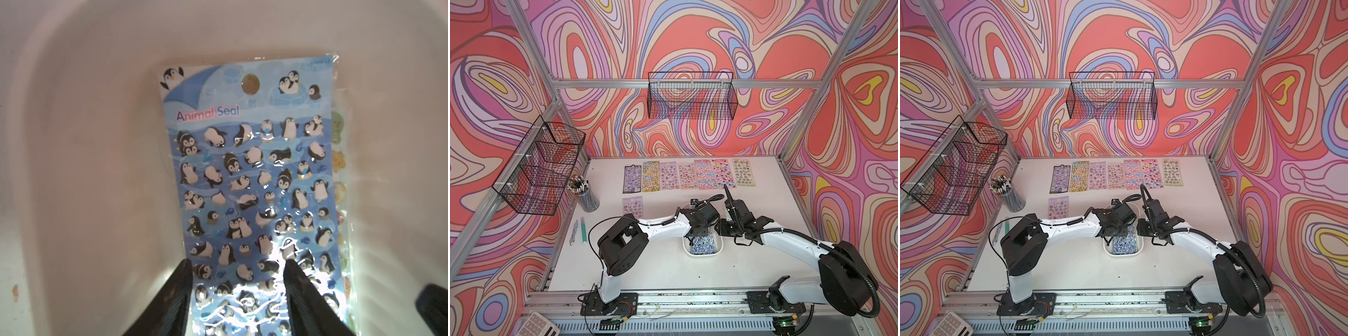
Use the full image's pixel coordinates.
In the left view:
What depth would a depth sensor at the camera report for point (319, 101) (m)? Close to 0.111 m.
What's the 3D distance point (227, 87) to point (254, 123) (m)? Somewhere around 0.025 m.
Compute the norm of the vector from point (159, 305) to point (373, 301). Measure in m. They're about 0.163 m apart.
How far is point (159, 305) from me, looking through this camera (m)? That's 0.068 m.
